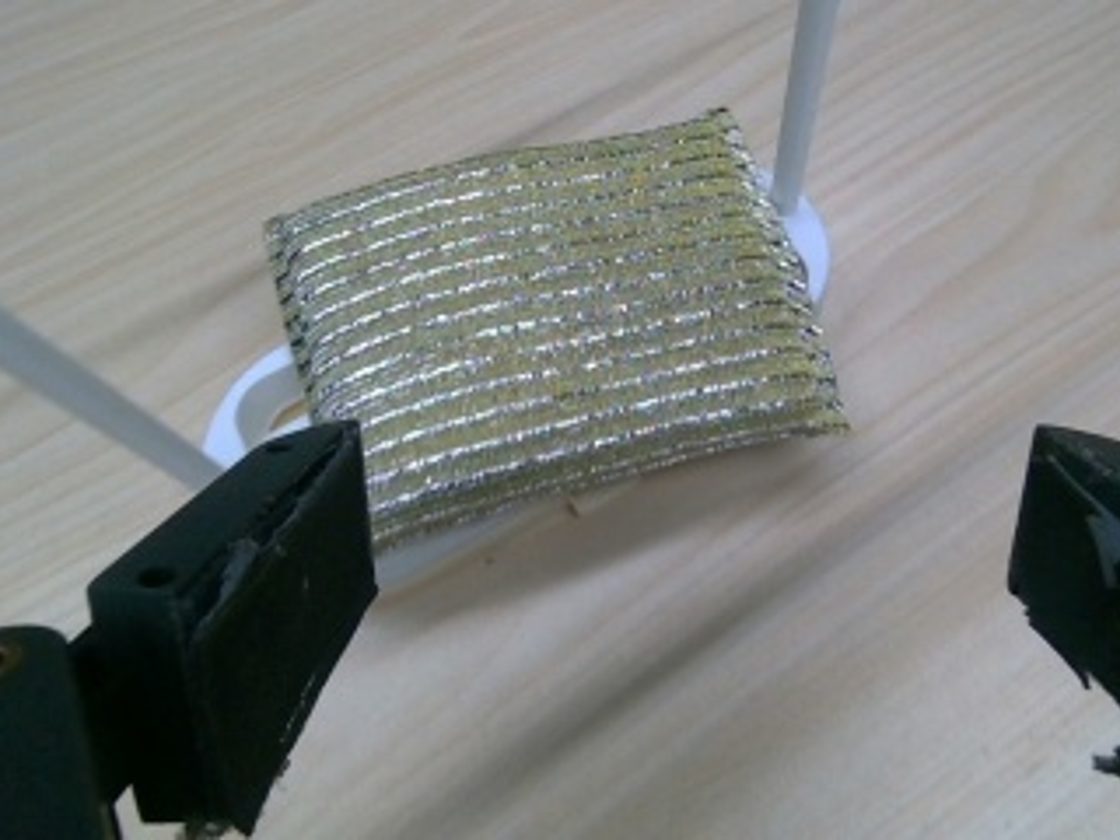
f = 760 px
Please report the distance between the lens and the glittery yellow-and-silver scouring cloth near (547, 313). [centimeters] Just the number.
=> 17.5
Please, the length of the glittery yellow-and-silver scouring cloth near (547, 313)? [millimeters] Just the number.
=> 122
